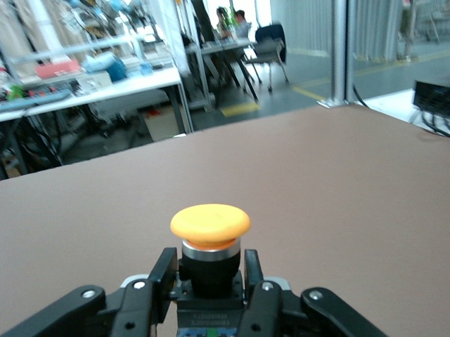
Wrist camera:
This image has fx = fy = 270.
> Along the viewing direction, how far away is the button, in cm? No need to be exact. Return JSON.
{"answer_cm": 12}
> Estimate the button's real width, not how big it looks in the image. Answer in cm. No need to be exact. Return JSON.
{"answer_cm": 4}
